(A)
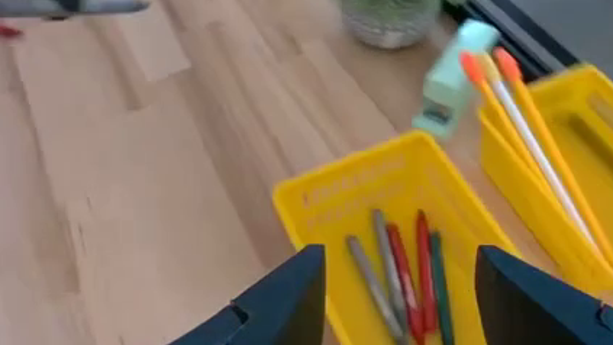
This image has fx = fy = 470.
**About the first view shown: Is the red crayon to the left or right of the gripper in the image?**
right

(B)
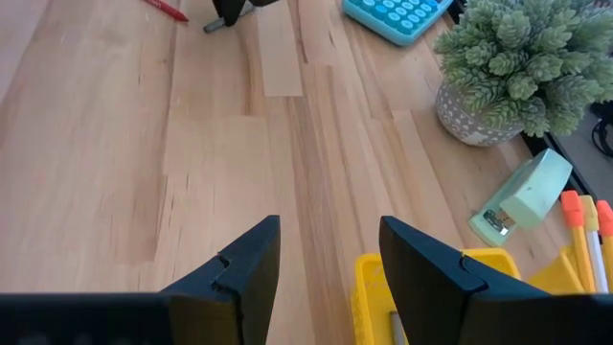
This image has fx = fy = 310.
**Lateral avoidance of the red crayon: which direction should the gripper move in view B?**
right

